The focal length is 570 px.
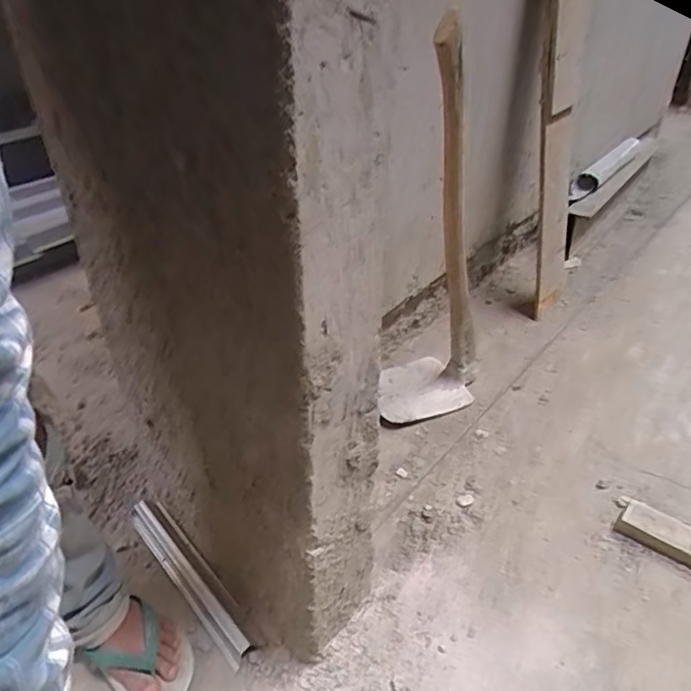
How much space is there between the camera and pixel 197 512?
851mm

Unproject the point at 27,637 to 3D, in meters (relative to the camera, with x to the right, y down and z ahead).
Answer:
(-0.147, 0.135, 0.258)

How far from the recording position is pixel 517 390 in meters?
1.287

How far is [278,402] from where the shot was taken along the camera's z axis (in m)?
0.528

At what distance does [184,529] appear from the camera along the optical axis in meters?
0.952

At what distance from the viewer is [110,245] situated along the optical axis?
653mm

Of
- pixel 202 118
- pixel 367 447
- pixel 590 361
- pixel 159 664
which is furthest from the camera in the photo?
pixel 590 361

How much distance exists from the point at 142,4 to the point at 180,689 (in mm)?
795

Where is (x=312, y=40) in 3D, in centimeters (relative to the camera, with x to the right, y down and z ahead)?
(-2.0, -18.8, 35.4)

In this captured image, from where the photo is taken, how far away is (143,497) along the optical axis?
40.35 inches

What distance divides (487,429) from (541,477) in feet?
0.508

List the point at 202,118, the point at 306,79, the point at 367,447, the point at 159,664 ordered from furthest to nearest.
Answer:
the point at 159,664, the point at 367,447, the point at 202,118, the point at 306,79

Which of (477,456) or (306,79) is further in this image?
(477,456)

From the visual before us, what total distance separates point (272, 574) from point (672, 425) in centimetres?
91.1

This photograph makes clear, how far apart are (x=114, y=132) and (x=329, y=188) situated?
245mm

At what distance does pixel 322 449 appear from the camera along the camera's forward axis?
55.7cm

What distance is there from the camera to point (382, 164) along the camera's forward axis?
45.9 centimetres

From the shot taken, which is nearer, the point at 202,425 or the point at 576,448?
the point at 202,425

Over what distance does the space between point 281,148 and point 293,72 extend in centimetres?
4.7

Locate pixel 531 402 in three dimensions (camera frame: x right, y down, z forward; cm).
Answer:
(41.5, 12.6, 126.9)

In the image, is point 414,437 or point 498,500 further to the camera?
point 414,437

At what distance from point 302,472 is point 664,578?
69.9 cm

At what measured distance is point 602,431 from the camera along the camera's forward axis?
3.883 ft
